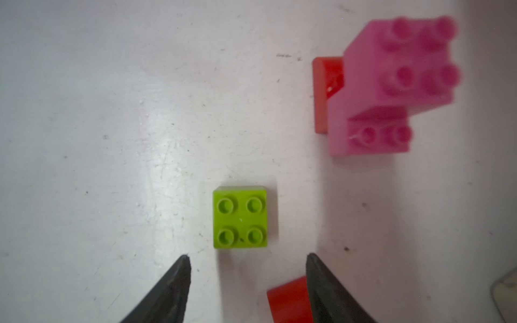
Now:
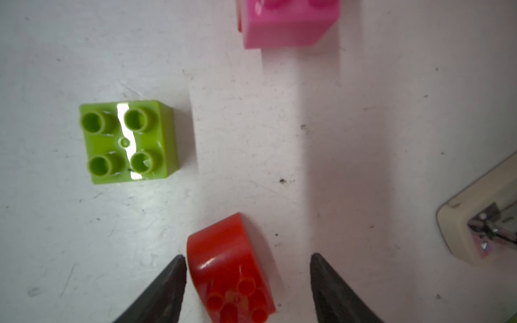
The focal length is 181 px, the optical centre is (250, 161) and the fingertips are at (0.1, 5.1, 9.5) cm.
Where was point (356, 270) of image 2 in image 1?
out of view
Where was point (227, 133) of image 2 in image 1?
[303, 207]
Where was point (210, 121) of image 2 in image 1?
[290, 197]
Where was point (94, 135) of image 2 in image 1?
[224, 215]
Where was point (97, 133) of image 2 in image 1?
[227, 214]
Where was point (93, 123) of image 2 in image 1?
[223, 205]
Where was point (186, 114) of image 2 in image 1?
[272, 191]
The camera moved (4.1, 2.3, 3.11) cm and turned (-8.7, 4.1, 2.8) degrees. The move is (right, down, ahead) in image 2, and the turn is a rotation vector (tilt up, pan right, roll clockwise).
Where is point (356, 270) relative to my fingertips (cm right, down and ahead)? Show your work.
In image 1: out of view, so can't triangulate
Depth ≈ 11.9 cm
Right of the camera ≈ 7.0 cm
Down from the camera ≈ 6.7 cm
Offset = (right, down, depth) - fingertips = (7.0, 6.7, 11.9) - (0.1, 5.1, 9.5) = (6.9, 1.6, 2.4) cm
If I closed now, would that point be between the fingertips? no
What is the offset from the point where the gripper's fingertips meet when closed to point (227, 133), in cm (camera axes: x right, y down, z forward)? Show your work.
In image 1: (303, 207)
Lens distortion: small
With the camera's turn undone = (303, 207) rotated by (8.7, -4.1, -2.8) degrees = (289, 176)
Parallax in x = 289 - 227 = 62 px
Pixels from centre = 289 - 250 = 39 px
Depth = (focal length × move right - pixels from centre × move ahead) / parallax = (181 × 4.1 - 39 × 3.11) / 62 = (742.1 - 121.29) / 62 = 620.81 / 62 = 10.0 cm
Right of the camera = (x - centre x) × depth / focal length = (227 - 250) × 10.0 / 181 = -1.3 cm
Down from the camera = (y - centre y) × depth / focal length = (133 - 161) × 10.0 / 181 = -1.5 cm
Offset = (right, down, depth) - fingertips = (-1.3, -1.5, 10.0) - (0.1, 5.1, 9.5) = (-1.4, -6.6, 0.5) cm
If I closed now, would that point be between the fingertips? no
